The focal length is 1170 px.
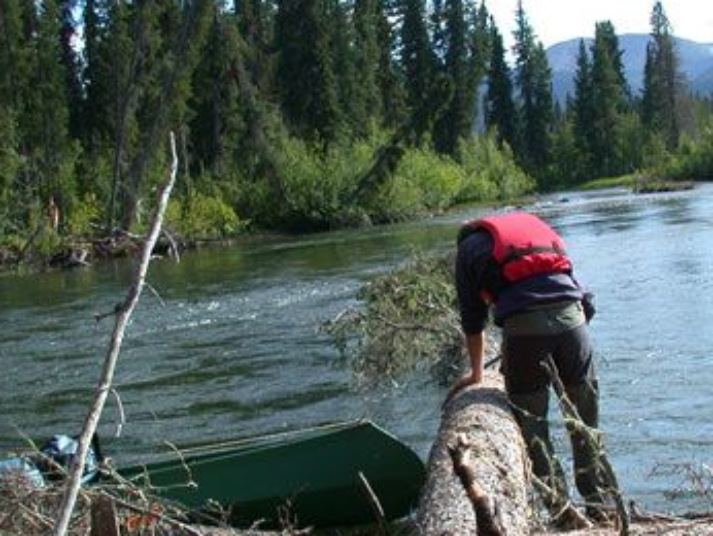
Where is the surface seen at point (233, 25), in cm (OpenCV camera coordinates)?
(-691, -1368, 6672)

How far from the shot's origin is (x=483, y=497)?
1.56 m

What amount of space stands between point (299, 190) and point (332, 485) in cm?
4373

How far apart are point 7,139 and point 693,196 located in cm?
2731

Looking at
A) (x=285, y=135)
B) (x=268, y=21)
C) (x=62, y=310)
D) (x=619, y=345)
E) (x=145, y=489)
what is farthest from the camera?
(x=268, y=21)

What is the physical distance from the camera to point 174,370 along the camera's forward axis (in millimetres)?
14294

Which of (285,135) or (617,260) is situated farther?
(285,135)

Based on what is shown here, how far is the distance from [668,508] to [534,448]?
112 cm

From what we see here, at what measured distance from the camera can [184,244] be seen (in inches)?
1519

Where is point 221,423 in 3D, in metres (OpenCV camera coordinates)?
(-1.28, 1.48, 11.10)

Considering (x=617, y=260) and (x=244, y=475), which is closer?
(x=244, y=475)

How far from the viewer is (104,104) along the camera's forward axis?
60262 millimetres

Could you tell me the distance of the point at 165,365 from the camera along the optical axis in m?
14.7

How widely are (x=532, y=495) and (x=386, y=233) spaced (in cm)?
3352

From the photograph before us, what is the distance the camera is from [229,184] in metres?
51.5

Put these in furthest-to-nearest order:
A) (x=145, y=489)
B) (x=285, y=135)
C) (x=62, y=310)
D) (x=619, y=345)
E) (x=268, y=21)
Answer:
1. (x=268, y=21)
2. (x=285, y=135)
3. (x=62, y=310)
4. (x=619, y=345)
5. (x=145, y=489)

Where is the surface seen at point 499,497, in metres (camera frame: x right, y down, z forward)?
(0.58, 0.93, 4.66)

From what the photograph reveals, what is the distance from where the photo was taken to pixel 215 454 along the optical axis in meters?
7.76

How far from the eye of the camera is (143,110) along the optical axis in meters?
54.1

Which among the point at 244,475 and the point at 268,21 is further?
the point at 268,21

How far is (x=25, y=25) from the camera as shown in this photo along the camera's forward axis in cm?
5128

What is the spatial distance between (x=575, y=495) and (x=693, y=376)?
3.88m

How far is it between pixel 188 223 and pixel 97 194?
3.75 m
